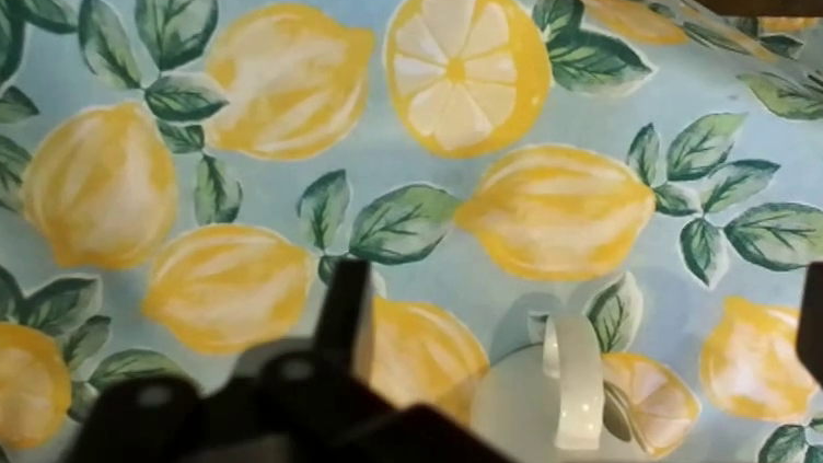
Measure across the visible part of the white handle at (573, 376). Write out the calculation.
Physical size: about 5.8 cm
Edges: (566, 313), (583, 450)
Size in pixels = sqrt((583 - 566)^2 + (450 - 313)^2) = 138 px
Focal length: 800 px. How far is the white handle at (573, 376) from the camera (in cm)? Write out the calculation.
Depth = focal length * physical size / size in pixels = 800 * 5.8 / 138 = 33.6 cm
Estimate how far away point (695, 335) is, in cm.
39.5
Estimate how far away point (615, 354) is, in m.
0.40
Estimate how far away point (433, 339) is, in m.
0.40
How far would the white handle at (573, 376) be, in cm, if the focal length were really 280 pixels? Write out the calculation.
Depth = focal length * physical size / size in pixels = 280 * 5.8 / 138 = 11.8 cm
